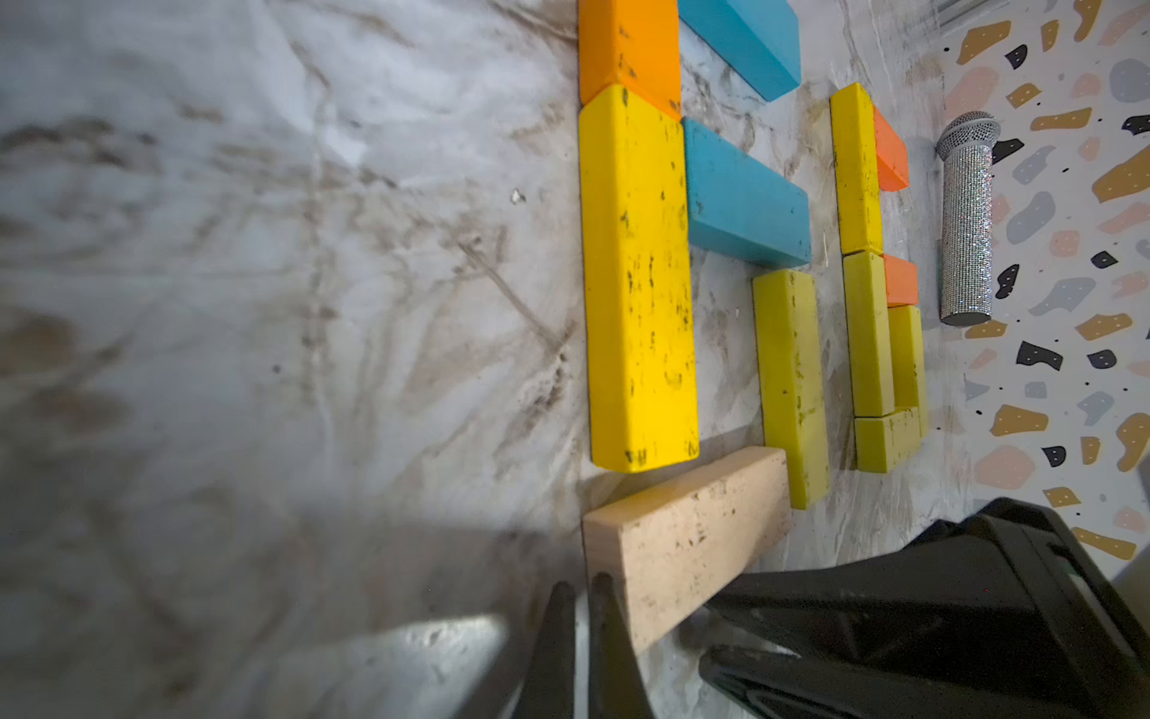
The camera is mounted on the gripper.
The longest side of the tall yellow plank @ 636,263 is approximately 8.9 cm.
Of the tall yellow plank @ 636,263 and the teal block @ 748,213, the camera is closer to the tall yellow plank.
